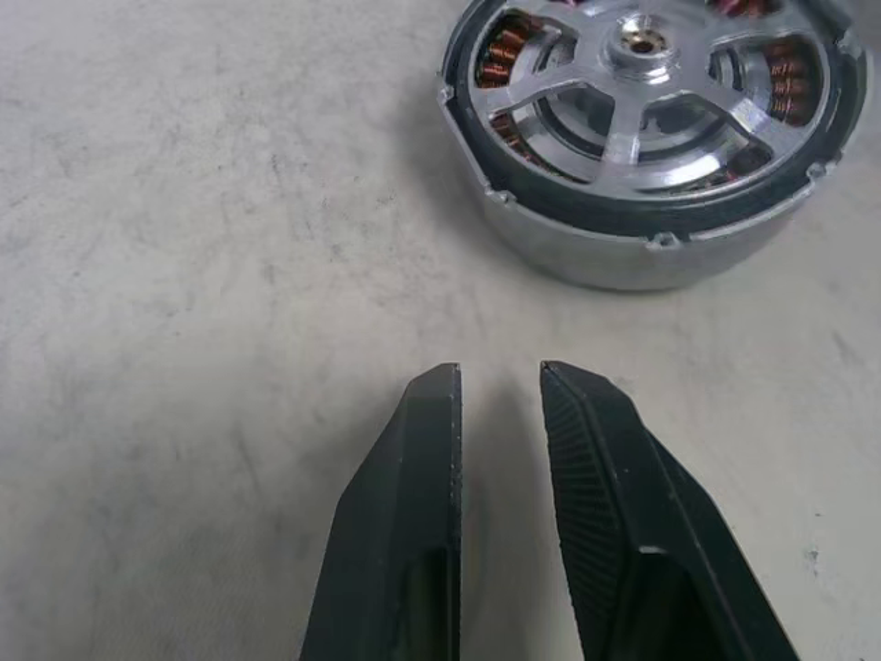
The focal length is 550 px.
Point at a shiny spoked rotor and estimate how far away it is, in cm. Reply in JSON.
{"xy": [642, 83], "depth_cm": 10.5}
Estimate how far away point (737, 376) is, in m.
0.109
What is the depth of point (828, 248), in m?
0.128
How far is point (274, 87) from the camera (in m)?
0.145
